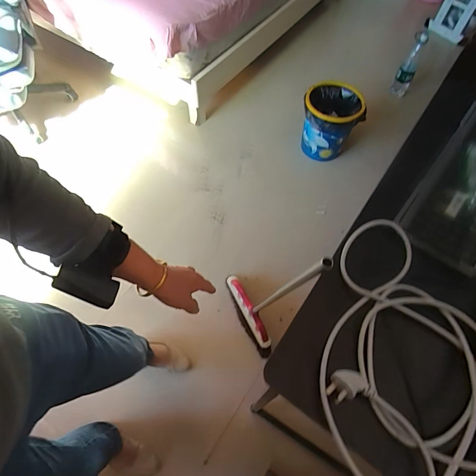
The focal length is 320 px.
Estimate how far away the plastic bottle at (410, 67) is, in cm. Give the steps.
Opposite edges: (427, 29), (395, 94)
Actual span ≈ 35.8 cm
Span in pixels = sqrt((427 - 395)^2 + (94 - 29)^2) = 72 px
Depth = focal length * actual span / span in pixels = 320 * 35.8 / 72 = 159.1 cm
